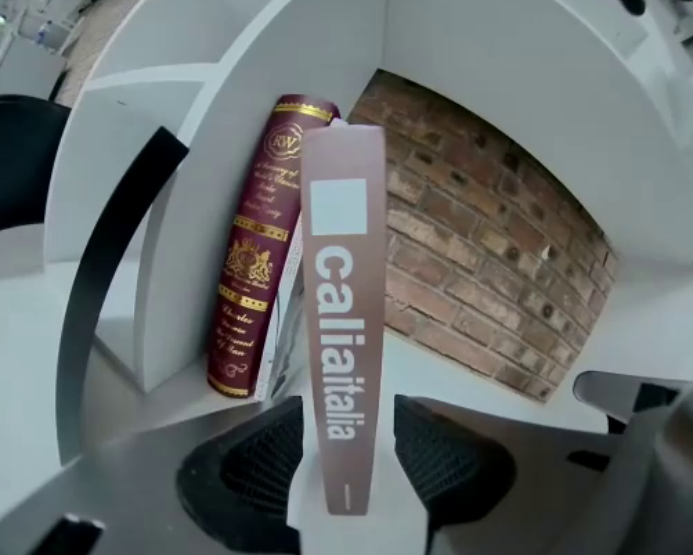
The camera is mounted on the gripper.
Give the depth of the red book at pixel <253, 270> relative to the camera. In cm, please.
15.4 centimetres

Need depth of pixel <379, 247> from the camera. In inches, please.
3.0 inches

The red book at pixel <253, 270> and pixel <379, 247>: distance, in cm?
11.4 centimetres

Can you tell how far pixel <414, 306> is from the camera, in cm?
40.6 centimetres

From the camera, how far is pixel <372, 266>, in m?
0.078 metres

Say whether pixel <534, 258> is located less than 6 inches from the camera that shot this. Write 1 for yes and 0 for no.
0

